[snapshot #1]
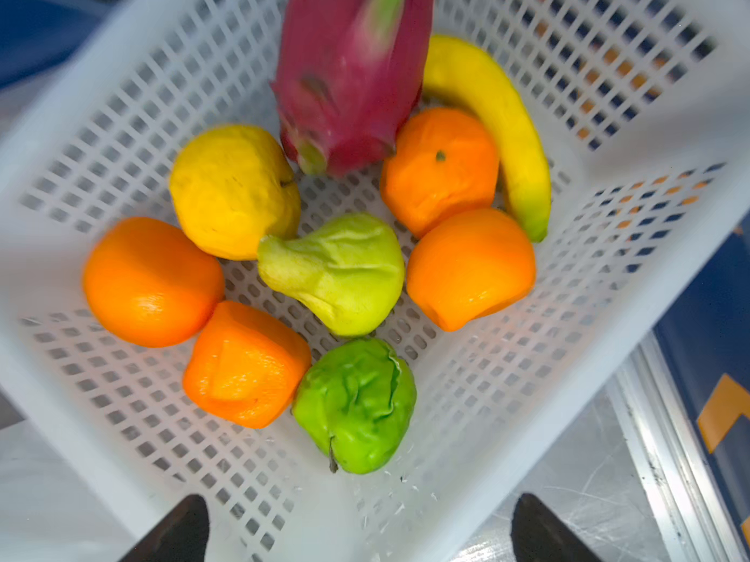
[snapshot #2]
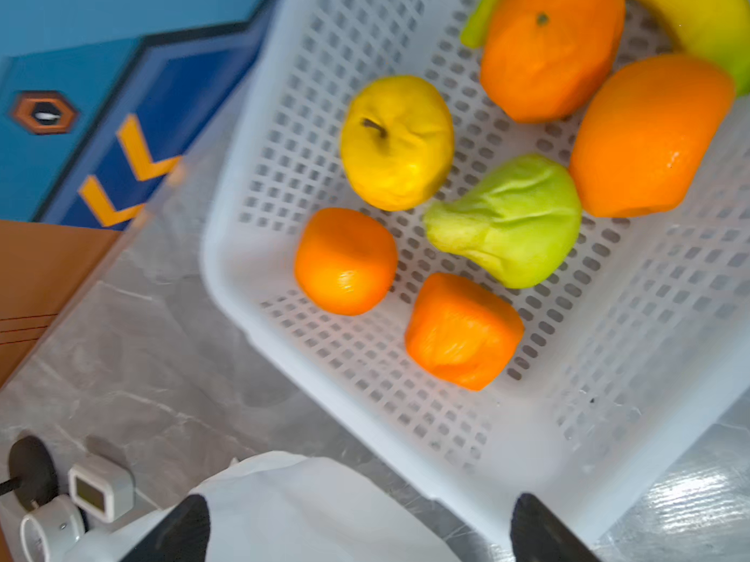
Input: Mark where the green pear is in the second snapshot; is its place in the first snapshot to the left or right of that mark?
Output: Left.
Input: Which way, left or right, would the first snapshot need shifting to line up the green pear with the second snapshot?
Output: Right.
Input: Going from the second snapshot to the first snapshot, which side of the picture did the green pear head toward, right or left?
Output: Left.
